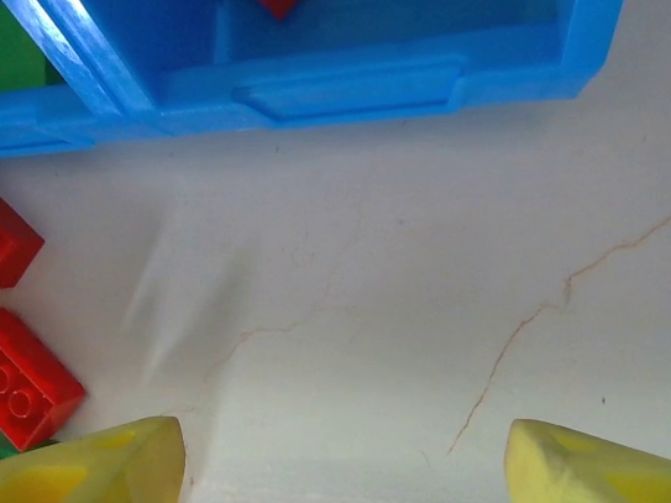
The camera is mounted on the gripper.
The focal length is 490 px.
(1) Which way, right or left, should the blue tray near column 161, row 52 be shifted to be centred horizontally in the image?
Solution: right
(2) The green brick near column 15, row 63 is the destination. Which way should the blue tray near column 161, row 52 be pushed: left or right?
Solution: left
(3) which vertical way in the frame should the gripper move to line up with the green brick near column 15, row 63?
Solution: up
